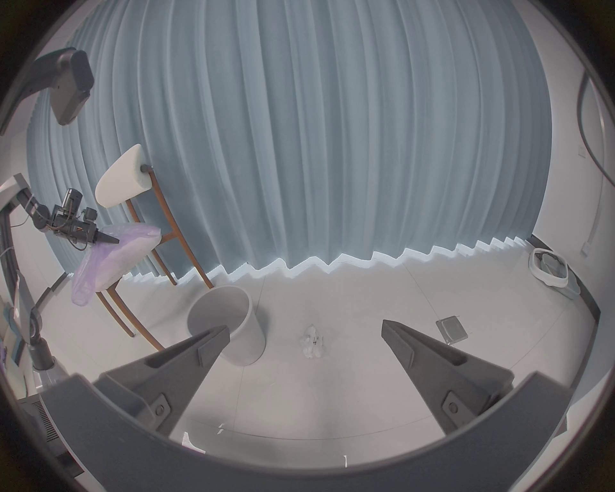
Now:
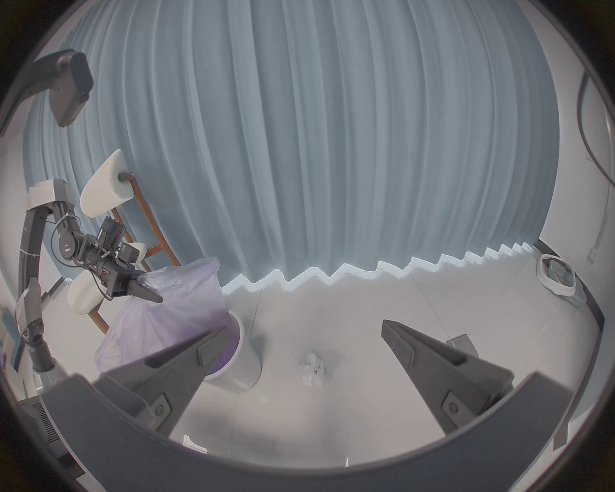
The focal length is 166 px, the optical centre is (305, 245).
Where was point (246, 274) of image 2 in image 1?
[252, 261]
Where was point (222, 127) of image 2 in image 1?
[234, 128]
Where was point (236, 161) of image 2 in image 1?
[246, 159]
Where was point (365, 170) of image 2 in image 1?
[359, 167]
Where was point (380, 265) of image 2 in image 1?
[374, 255]
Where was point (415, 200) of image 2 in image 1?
[405, 194]
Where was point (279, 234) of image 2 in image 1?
[283, 224]
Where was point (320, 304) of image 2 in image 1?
[319, 289]
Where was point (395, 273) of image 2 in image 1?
[389, 262]
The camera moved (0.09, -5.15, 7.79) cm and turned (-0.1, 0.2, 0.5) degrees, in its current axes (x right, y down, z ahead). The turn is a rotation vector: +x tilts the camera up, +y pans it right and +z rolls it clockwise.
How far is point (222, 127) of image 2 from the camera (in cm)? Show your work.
Same point in image 1: (234, 128)
Lens distortion: too large to triangulate
Estimated depth ≈ 46.5 cm
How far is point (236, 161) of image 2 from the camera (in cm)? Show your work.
Same point in image 1: (246, 159)
Lens distortion: too large to triangulate
Estimated depth ≈ 55.7 cm
